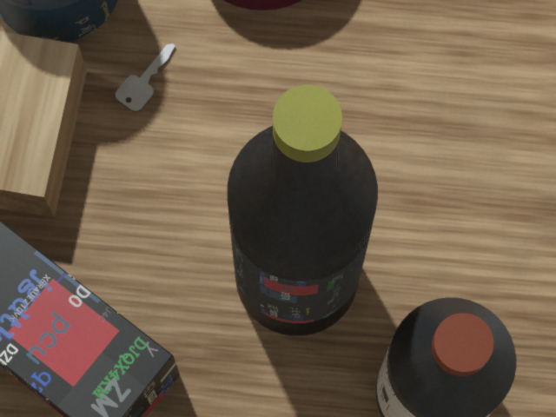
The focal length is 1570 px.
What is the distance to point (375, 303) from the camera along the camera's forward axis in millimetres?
960

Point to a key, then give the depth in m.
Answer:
(141, 84), 0.994 m

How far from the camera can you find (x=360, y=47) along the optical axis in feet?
3.297

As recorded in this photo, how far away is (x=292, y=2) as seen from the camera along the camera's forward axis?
1.008 m

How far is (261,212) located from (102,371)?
0.177 m

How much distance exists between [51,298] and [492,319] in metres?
0.249

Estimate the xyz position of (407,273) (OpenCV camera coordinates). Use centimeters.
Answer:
(8.0, 4.0, 96.5)

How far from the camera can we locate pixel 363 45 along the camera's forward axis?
3.298 ft

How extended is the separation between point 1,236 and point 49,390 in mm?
94

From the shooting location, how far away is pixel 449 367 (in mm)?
784

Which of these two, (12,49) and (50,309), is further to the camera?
(12,49)

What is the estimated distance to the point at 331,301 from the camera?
34.67 inches

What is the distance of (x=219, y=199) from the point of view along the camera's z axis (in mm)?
978

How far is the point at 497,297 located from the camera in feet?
3.154

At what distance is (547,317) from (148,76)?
11.50 inches

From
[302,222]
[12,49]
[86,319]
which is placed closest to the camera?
[302,222]

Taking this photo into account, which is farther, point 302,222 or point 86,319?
point 86,319

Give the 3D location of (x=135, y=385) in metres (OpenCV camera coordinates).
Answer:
(-0.080, 0.099, 0.877)
